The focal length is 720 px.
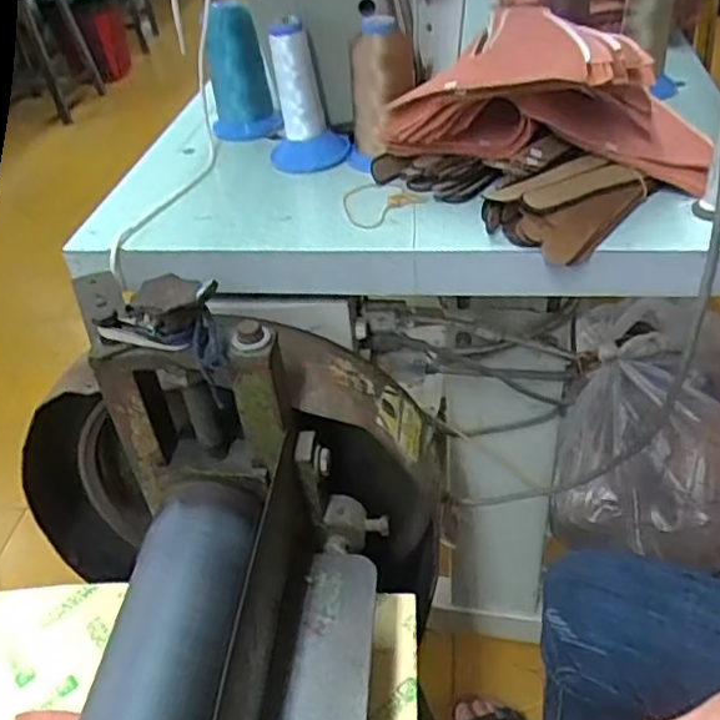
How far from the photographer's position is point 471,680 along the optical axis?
1052 mm

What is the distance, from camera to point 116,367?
442 mm

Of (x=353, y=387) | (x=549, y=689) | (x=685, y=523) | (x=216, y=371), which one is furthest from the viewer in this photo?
(x=685, y=523)

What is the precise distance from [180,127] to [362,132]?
17.8cm

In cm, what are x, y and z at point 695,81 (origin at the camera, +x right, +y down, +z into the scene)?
(33.3, -27.6, 71.8)

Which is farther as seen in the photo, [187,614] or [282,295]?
[282,295]

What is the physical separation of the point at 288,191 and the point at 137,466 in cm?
26.0

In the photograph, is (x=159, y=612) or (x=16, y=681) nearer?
(x=159, y=612)

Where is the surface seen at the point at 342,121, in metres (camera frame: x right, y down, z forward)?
(-0.015, -0.210, 0.639)

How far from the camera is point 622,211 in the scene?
0.511 meters

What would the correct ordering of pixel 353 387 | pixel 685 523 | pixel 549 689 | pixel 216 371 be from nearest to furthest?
pixel 216 371, pixel 353 387, pixel 549 689, pixel 685 523

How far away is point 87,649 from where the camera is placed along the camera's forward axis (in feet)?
1.857

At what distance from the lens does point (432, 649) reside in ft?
3.310

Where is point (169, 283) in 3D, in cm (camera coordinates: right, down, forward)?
(-11.4, -4.5, 43.3)

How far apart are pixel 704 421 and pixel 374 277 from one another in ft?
1.658

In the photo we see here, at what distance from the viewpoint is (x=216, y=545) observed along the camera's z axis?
1.441ft

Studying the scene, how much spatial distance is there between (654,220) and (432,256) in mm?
160

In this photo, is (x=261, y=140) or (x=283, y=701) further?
(x=261, y=140)

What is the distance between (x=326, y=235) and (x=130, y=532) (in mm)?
326

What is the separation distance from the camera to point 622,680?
0.550 meters

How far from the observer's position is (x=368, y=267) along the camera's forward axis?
1.699 feet

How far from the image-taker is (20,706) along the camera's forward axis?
0.538 meters

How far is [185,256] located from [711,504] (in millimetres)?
634
